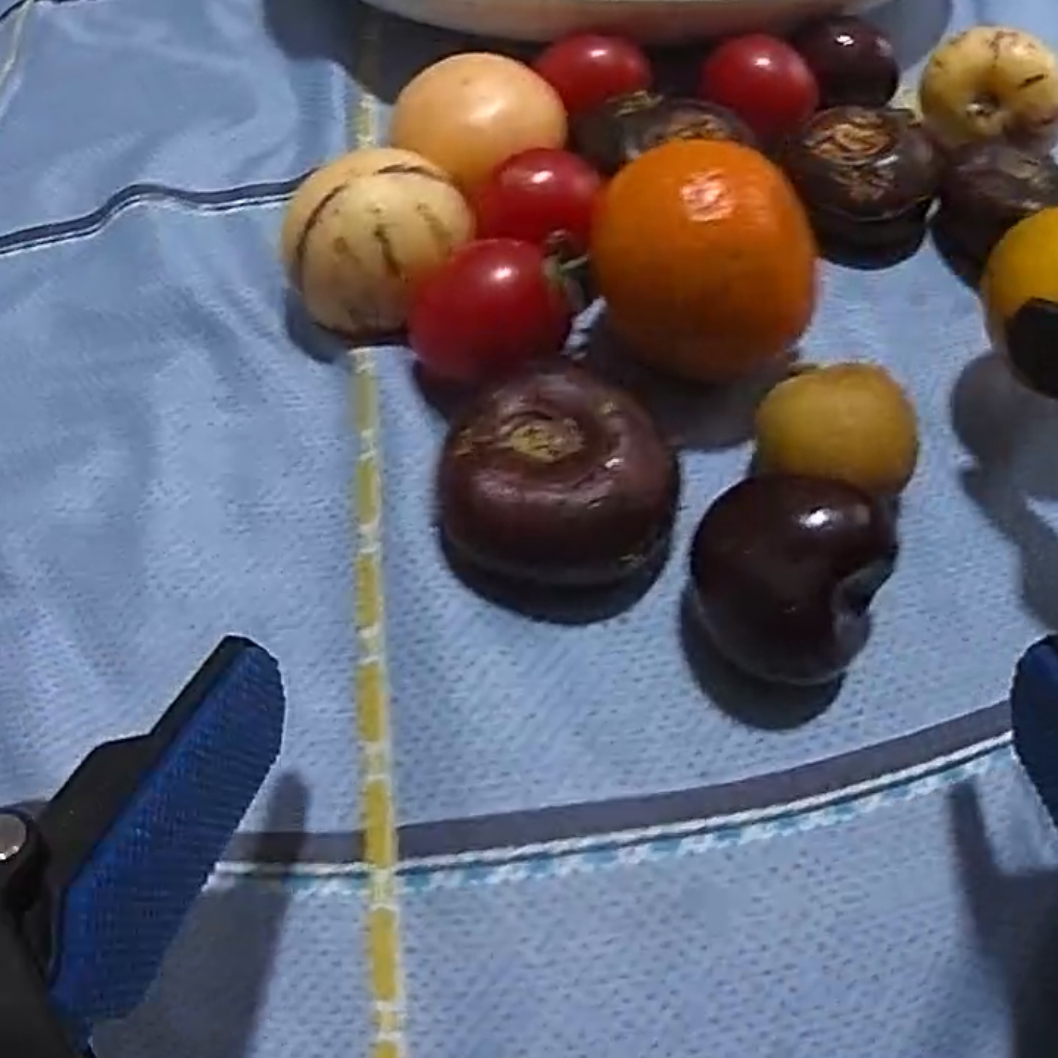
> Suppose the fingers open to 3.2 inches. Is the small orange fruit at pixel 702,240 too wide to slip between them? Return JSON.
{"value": false}
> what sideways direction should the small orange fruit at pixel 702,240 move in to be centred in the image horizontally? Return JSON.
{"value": "left"}
